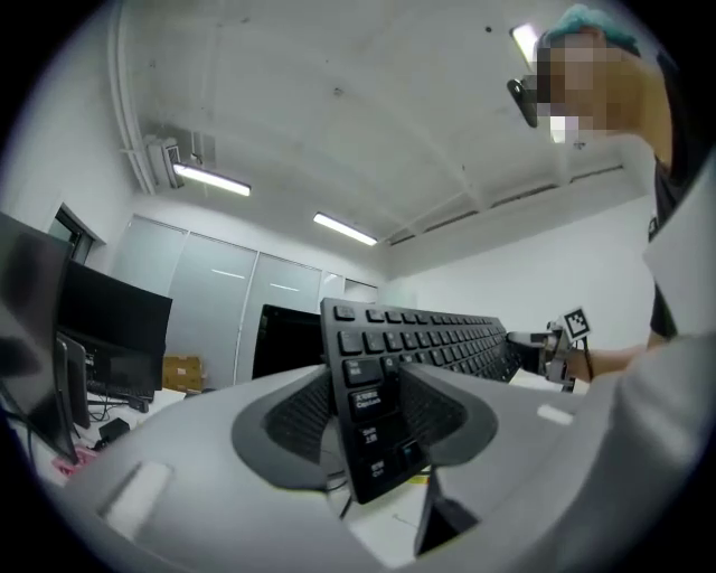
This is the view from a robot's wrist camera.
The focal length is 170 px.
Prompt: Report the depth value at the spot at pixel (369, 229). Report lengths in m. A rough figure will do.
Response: Approximately 3.9 meters

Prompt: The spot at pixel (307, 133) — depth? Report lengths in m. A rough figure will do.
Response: Approximately 1.8 meters

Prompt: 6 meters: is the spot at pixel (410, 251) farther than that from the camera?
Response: No

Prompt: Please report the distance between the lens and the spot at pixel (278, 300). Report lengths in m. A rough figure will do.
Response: Approximately 2.5 meters

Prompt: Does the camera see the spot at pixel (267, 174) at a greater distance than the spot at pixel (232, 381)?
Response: Yes

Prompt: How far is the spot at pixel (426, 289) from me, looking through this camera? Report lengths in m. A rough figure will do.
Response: Approximately 3.2 meters

